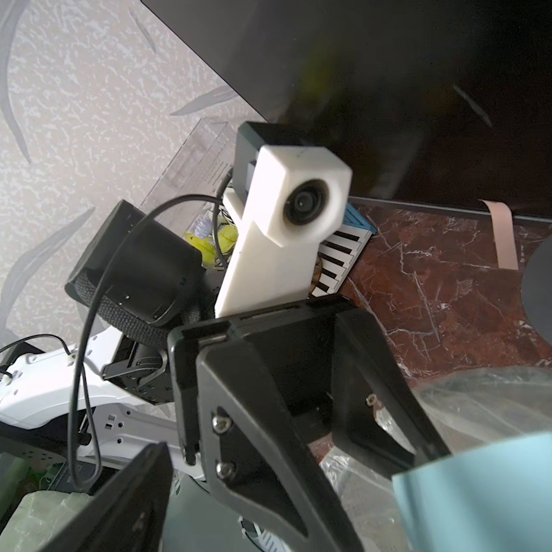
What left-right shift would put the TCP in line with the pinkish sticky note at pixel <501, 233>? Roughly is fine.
I'd say 8 inches to the right.
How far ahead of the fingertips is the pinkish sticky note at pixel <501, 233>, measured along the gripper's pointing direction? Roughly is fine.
9 inches.
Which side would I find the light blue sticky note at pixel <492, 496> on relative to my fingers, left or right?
Right, as far as I can tell.
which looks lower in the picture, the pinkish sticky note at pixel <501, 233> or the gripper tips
The gripper tips are lower in the picture.
